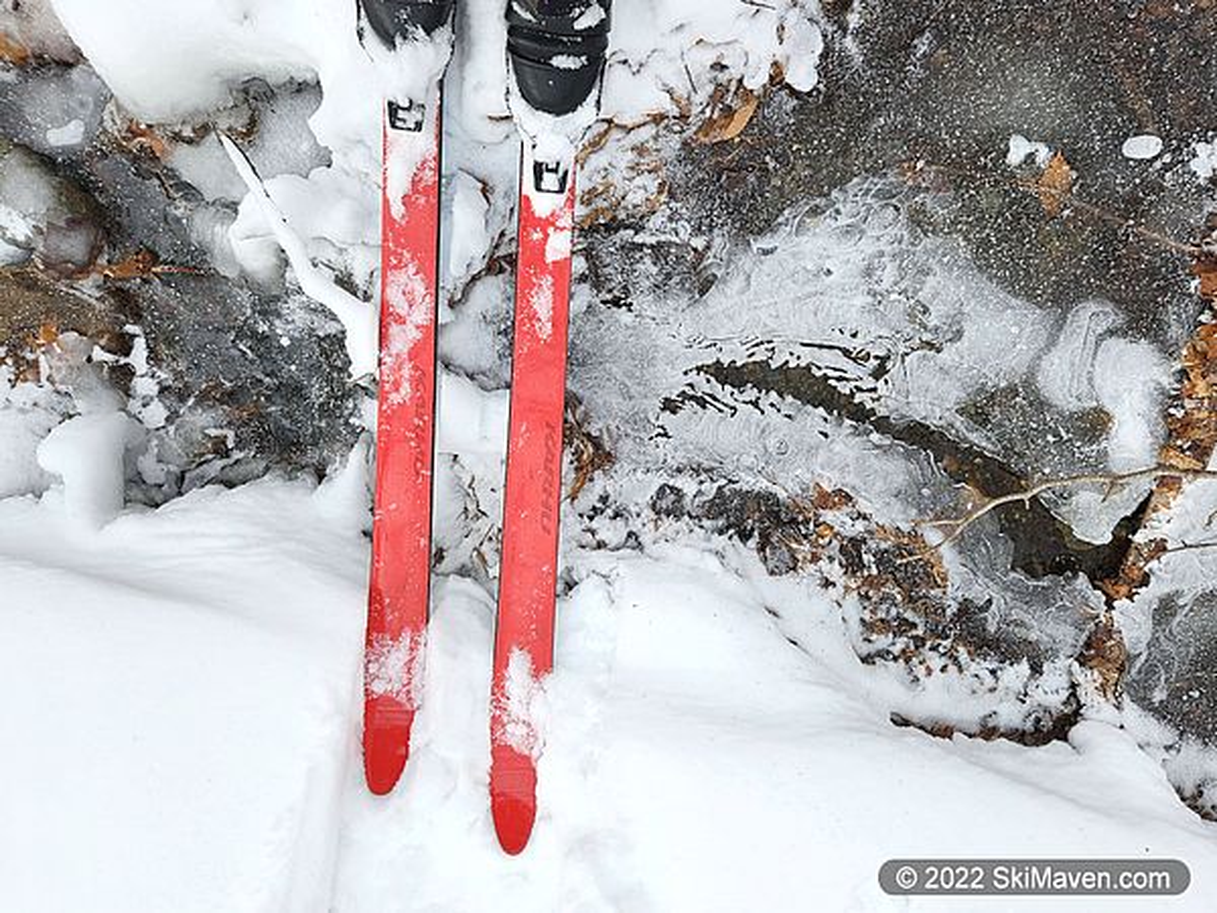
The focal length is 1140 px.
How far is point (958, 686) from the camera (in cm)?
135.1
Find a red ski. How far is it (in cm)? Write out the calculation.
Position in the image: (400, 447)
Opposite edges: (382, 794), (437, 88)
Size in the image = √((437 − 382)² + (794 − 88)²) = 708 px
Physical size ≈ 76.0 cm
Distance = focal length × physical size ÷ size in the image = 1140 × 76.0 ÷ 708 = 122.4 cm
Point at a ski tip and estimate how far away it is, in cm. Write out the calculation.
Position in the image: (514, 798)
Opposite edges: (508, 747), (516, 855)
Size in the image = √((516 − 508)² + (855 − 747)²) = 108 px
Physical size ≈ 11.5 cm
Distance = focal length × physical size ÷ size in the image = 1140 × 11.5 ÷ 108 = 121.4 cm
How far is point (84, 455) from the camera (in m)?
1.312
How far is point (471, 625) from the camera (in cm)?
128.8
